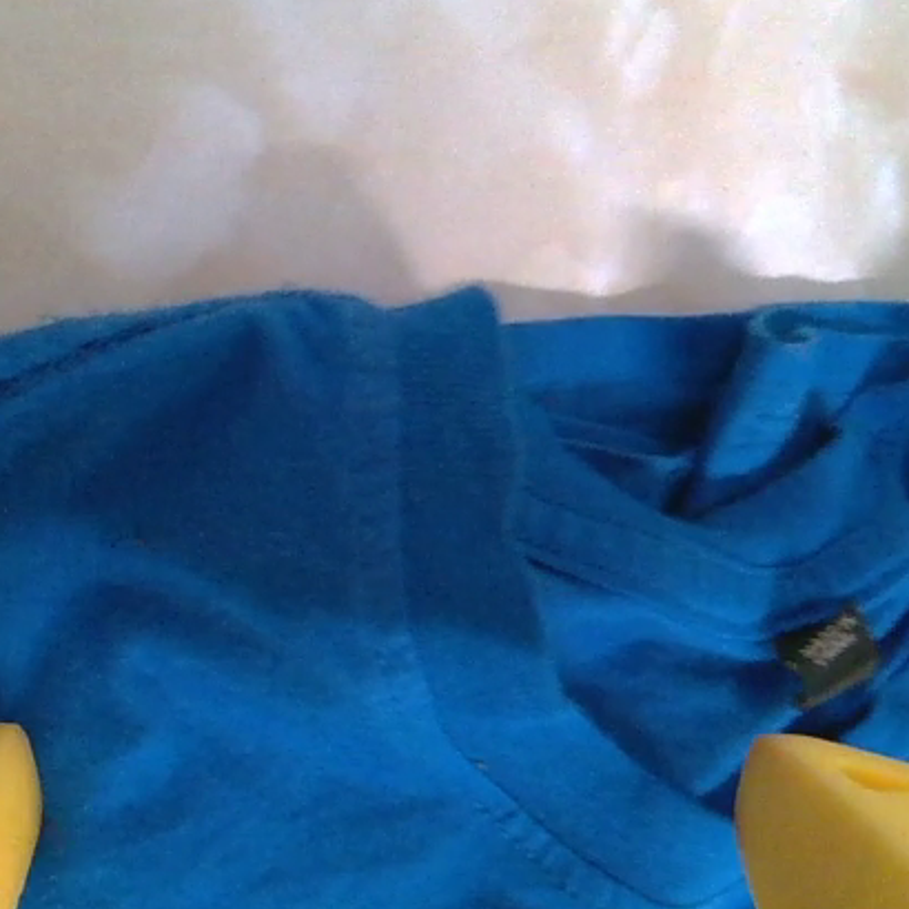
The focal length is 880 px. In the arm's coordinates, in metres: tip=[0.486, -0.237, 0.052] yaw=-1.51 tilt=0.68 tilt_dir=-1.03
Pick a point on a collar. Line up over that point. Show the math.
Collar: at (613, 535)
Spot straight below the gripper: (315, 723)
Offset right in the picture ≈ 0.047 m
Offset up in the picture ≈ 0.018 m
Picture right, in the arm's axes = (cos(yaw), sin(yaw)) = (cos(-1.51), sin(-1.51)) = (0.061, -0.998)
Picture up, in the arm's axes = (-sin(yaw), cos(yaw)) = (0.998, 0.061)
Move = offset right × picture right + offset up × picture up = 0.047 × (0.061, -0.998) + 0.018 × (0.998, 0.061) = (0.021, -0.046) m
New position = tip + move = (0.486, -0.237) + (0.021, -0.046) = (0.507, -0.283) m
Distance to move = √(0.021² + (-0.046)²) = 0.051 m
Lined up before the move (within 0.02 m)? 0.051 ≥ 0.02, so no
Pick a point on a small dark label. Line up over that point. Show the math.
Small dark label: at (828, 650)
Spot straight below the gripper: (315, 723)
Offset right in the picture ≈ 0.084 m
Offset up in the picture ≈ -0.003 m
Picture right, in the arm's axes = (cos(yaw), sin(yaw)) = (cos(-1.51), sin(-1.51)) = (0.061, -0.998)
Picture up, in the arm's axes = (-sin(yaw), cos(yaw)) = (0.998, 0.061)
Move = offset right × picture right + offset up × picture up = 0.084 × (0.061, -0.998) + (-0.003) × (0.998, 0.061) = (0.002, -0.084) m
New position = tip + move = (0.486, -0.237) + (0.002, -0.084) = (0.488, -0.321) m
Distance to move = √(0.002² + (-0.084)²) = 0.084 m
Lined up before the move (within 0.02 m)? 0.084 ≥ 0.02, so no
